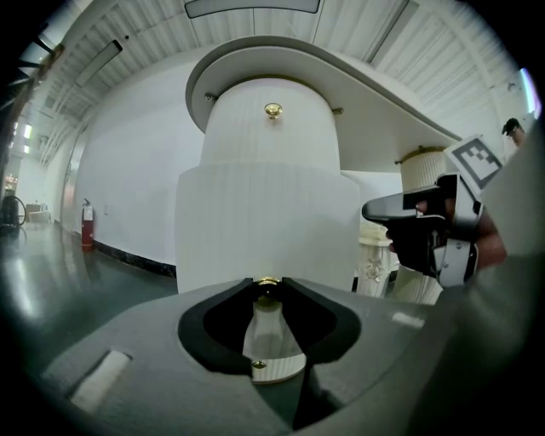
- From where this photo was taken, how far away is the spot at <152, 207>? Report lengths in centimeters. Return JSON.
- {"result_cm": 68.1}
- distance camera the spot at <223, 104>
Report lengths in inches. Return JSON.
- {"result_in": 8.0}
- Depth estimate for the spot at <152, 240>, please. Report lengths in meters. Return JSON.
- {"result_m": 0.675}
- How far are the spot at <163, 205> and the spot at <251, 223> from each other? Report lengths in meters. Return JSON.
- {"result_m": 0.882}
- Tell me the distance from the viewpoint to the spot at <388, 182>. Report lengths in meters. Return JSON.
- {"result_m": 0.730}
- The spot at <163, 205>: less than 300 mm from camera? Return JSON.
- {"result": false}
